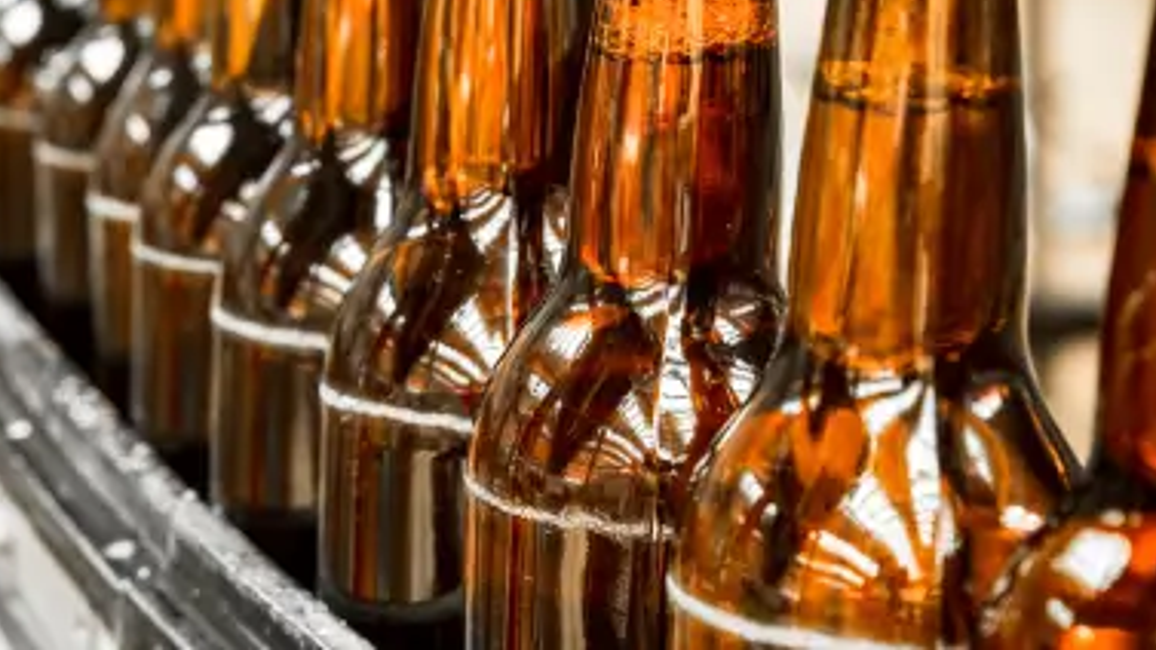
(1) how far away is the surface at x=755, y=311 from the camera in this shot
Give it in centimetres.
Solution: 69
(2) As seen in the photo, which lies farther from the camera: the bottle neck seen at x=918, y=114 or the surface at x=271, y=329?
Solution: surface at x=271, y=329
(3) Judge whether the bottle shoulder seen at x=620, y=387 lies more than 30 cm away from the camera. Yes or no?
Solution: yes
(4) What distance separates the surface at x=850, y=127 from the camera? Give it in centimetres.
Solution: 63
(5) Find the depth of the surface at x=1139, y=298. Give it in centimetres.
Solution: 59
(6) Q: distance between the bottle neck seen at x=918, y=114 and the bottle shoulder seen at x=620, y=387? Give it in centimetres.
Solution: 9
